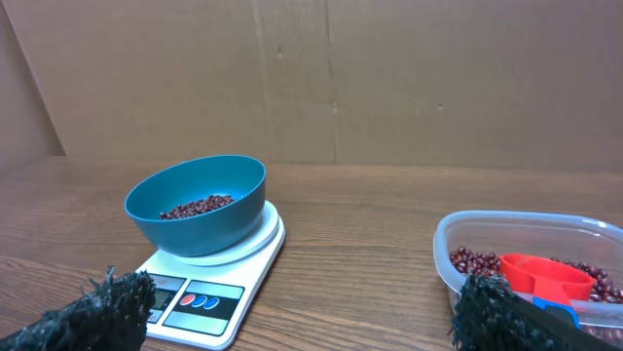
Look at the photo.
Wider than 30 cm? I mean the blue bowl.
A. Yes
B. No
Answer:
B
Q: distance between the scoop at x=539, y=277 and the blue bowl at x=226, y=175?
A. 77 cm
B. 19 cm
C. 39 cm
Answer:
C
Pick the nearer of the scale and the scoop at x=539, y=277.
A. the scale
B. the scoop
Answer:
B
